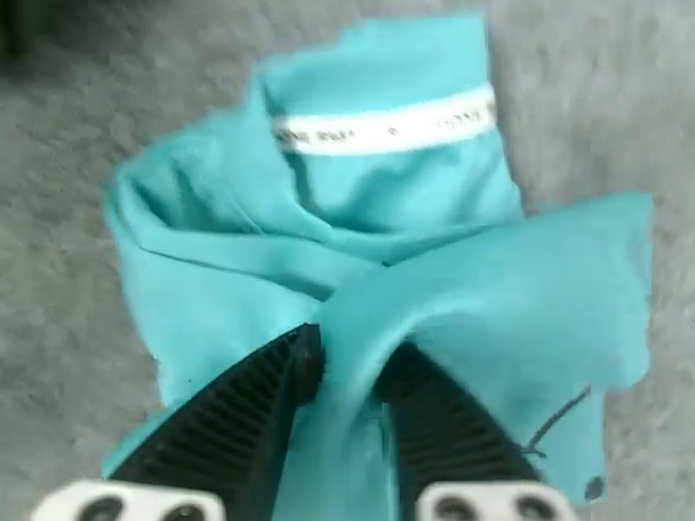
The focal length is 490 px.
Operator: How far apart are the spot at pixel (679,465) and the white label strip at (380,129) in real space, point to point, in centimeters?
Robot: 19.4 centimeters
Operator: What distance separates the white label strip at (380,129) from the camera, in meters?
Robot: 0.147 meters
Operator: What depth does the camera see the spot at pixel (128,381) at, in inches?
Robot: 7.1 inches
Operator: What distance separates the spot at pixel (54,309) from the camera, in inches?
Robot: 6.7 inches
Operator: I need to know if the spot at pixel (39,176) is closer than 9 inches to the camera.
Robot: yes
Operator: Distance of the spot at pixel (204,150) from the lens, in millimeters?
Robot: 146 millimeters
